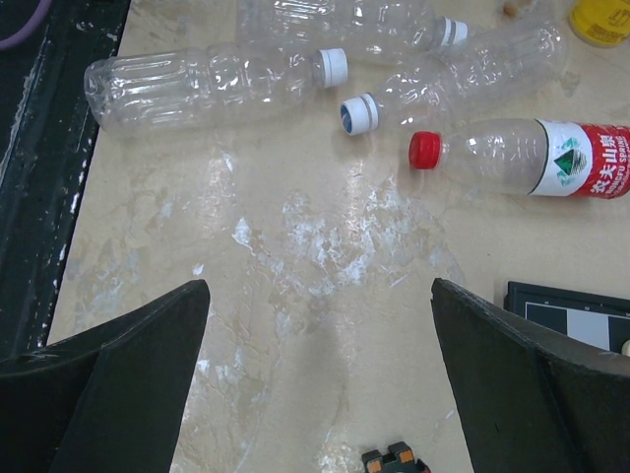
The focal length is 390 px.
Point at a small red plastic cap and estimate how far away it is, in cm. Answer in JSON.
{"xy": [425, 147], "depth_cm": 31.8}
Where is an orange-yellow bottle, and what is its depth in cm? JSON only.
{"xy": [600, 22], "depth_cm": 39.0}
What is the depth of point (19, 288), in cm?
30.4
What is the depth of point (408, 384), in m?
0.313
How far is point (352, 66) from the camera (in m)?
0.380
